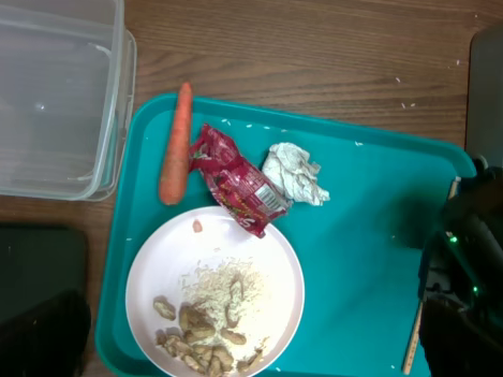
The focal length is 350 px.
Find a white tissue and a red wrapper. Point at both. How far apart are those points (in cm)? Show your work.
White tissue: pixel (290, 172), depth ≈ 36.4 cm
Red wrapper: pixel (245, 192), depth ≈ 37.2 cm
Difference in the image plane ≈ 5.2 cm
Depth difference = 37.2 − 36.4 = 0.8 cm
Distance = √(difference in the image plane² + depth difference²) = √(5.2² + 0.8²) = 5.3 cm
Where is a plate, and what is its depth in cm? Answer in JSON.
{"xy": [180, 249], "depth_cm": 37.5}
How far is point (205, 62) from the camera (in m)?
0.397
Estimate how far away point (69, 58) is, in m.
0.371
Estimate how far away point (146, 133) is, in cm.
37.9
